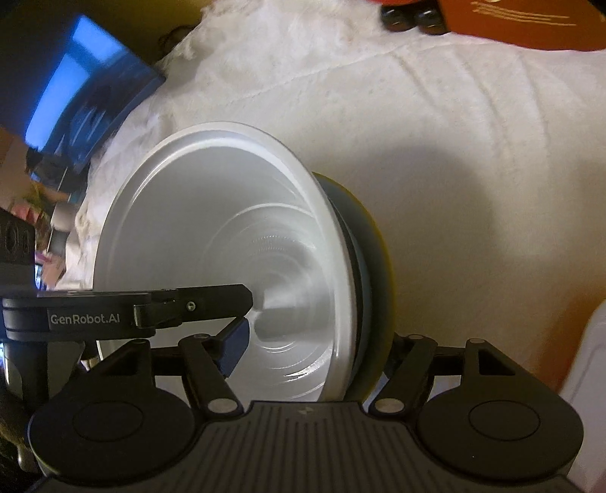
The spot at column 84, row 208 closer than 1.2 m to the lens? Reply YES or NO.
YES
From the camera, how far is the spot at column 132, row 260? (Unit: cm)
Depth: 12.5 cm.
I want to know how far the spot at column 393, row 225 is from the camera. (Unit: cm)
18.7 cm, roughly.
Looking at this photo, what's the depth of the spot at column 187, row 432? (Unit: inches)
Estimated at 1.7 in.
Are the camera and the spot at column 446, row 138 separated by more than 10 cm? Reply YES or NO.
YES
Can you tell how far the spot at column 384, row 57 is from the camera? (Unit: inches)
8.9 in.
